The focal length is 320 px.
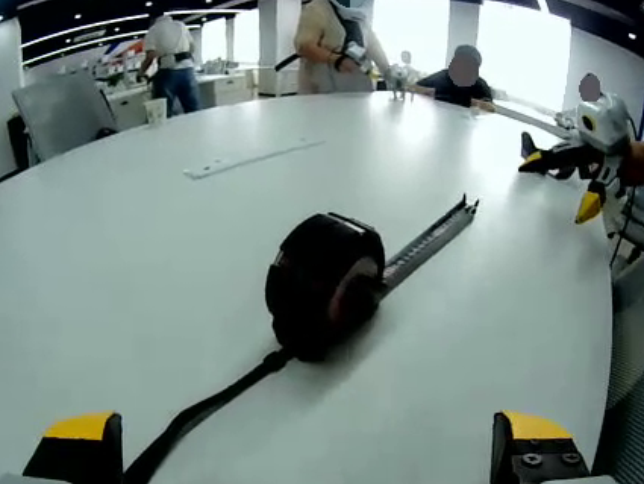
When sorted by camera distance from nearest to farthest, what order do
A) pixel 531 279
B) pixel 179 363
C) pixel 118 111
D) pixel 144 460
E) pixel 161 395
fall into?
pixel 144 460 → pixel 161 395 → pixel 179 363 → pixel 531 279 → pixel 118 111

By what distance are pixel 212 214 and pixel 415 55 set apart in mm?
6091

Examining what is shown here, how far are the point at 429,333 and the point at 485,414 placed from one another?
0.270 ft

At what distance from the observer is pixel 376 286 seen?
0.225m

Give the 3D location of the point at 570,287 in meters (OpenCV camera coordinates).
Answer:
(0.296, 0.047, 0.294)

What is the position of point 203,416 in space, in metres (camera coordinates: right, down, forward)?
(-0.074, 0.108, 0.169)

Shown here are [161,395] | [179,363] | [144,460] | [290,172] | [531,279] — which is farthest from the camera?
[290,172]

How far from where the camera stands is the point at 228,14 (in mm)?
5769

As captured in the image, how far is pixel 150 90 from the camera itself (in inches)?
95.50

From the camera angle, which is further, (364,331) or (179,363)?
(364,331)

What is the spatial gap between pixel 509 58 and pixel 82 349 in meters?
6.032

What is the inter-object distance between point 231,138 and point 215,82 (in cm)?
330.7

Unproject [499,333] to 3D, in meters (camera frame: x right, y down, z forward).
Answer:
(0.154, 0.076, 0.239)

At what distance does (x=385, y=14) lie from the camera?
16.268ft

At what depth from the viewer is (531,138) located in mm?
630

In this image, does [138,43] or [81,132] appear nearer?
[81,132]

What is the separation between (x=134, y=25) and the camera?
4.615 meters

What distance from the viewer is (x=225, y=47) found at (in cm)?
603.3

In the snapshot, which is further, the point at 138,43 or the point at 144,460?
the point at 138,43

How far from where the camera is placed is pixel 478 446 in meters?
0.156

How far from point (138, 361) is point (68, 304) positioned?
12.2 centimetres

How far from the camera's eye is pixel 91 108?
38.11 inches

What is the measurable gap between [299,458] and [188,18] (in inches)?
314.30
